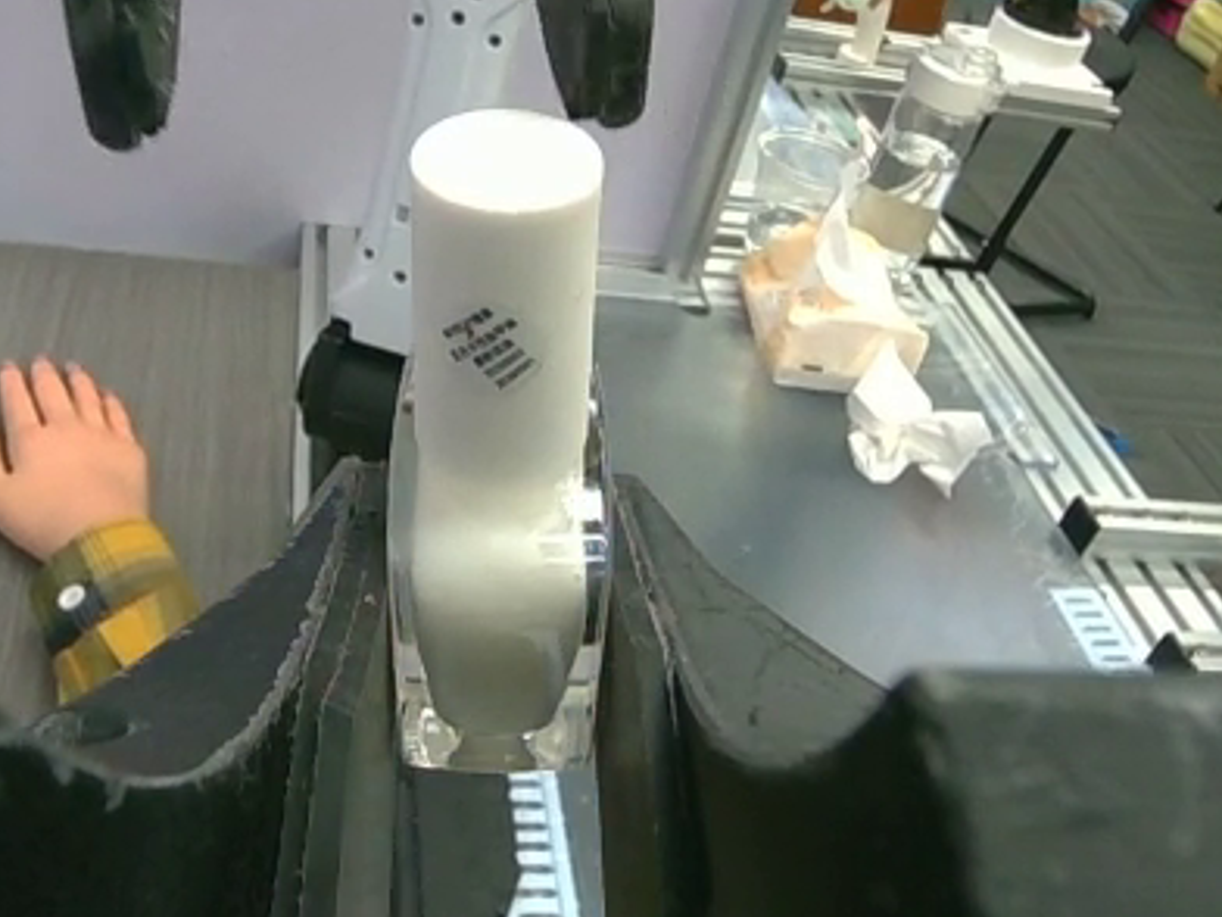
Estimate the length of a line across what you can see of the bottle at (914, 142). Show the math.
Physical size ≈ 6.0 cm
Endpoints: (887, 129), (957, 162)
Size in pixels = √((957 − 887)² + (162 − 129)²) = 77 px
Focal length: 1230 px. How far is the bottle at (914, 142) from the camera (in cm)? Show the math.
Distance from the camera = focal length × physical size / size in pixels = 1230 × 6.0 / 77 = 95.8 cm
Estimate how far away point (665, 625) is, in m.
0.093
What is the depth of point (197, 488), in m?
0.685
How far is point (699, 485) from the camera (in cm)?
77.2
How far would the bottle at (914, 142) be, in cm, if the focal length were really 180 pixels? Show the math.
Distance from the camera = focal length × physical size / size in pixels = 180 × 6.0 / 77 = 14.0 cm
